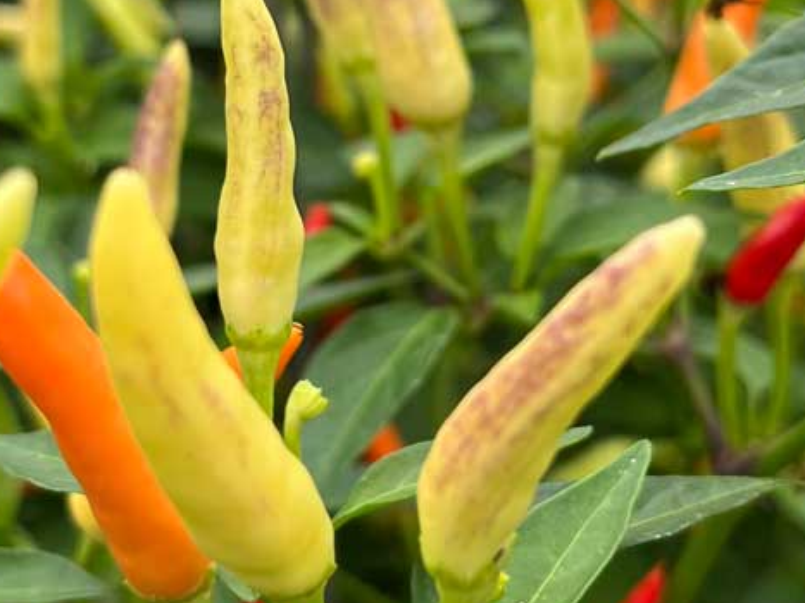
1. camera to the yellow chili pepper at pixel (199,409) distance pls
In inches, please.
8 in
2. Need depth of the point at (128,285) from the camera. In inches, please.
8 in
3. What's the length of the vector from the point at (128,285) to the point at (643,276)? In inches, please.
2 in
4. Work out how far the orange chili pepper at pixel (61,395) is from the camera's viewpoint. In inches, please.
9 in
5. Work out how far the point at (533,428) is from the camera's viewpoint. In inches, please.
8 in
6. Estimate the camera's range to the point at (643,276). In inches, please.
8 in
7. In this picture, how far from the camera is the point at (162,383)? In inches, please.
8 in
